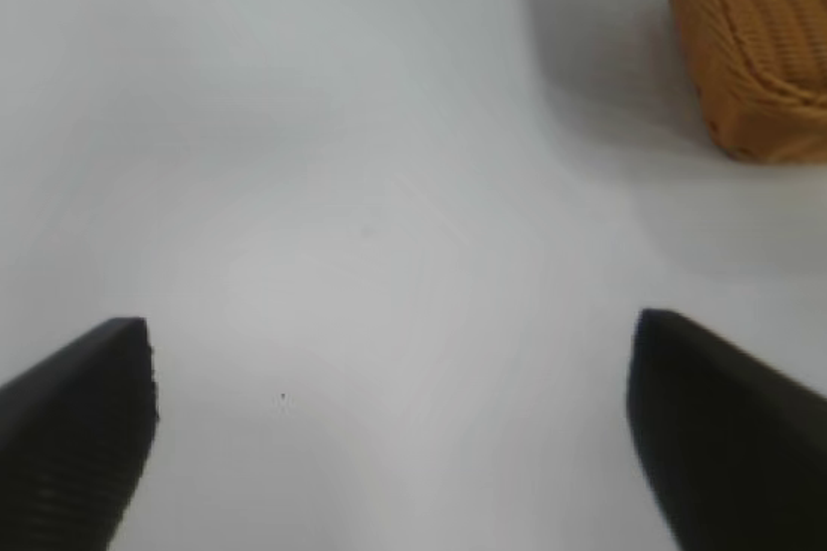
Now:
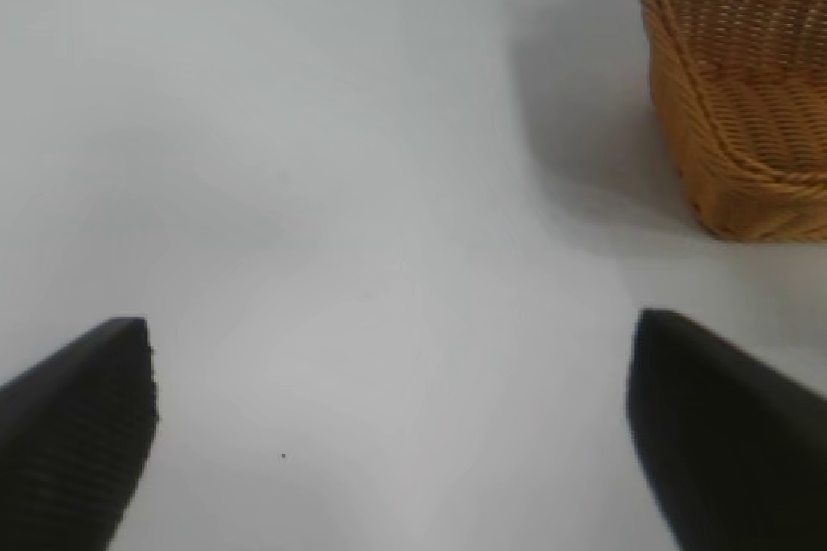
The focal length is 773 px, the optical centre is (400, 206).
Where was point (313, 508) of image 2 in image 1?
[312, 450]
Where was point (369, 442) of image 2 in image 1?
[368, 381]
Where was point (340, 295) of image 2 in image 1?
[335, 226]
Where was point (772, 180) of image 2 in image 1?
[800, 103]
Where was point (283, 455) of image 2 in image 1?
[283, 395]
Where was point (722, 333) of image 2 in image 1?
[736, 261]
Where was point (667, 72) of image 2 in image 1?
out of view
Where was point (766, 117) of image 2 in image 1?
[792, 23]
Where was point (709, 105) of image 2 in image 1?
[735, 18]
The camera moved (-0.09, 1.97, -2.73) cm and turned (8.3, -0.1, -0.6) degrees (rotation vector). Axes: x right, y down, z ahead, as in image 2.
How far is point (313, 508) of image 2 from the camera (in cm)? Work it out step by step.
Match in image 1: (312, 450)
Lens distortion: small
With the camera's turn undone = (312, 450) rotated by (-8.3, 0.1, 0.6) degrees = (305, 579)
Shift in y = 579 - 508 = 71 px
Pixels from centre = 579 - 206 = 373 px
Depth = (focal length * move down - pixels from centre * move ahead) / shift = (773 * 1.97 - 373 * (-2.73)) / 71 = (1522.81 - (-1018.29)) / 71 = 2541.1 / 71 = 35.8 cm
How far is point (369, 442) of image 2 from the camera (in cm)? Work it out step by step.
Match in image 1: (368, 381)
Lens distortion: small
With the camera's turn undone = (368, 381) rotated by (-8.3, 0.1, 0.6) degrees = (365, 503)
Shift in y = 503 - 442 = 61 px
Pixels from centre = 503 - 206 = 297 px
Depth = (focal length * move down - pixels from centre * move ahead) / shift = (773 * 1.97 - 297 * (-2.73)) / 61 = (1522.81 - (-810.81)) / 61 = 2333.62 / 61 = 38.3 cm
